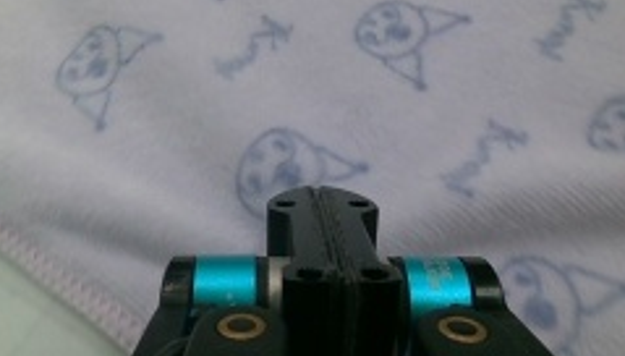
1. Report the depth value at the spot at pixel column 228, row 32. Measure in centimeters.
15.1 centimeters
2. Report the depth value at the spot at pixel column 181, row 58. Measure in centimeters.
14.7 centimeters
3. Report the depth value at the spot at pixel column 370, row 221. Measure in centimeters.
9.7 centimeters
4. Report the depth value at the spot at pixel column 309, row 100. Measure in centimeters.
13.6 centimeters
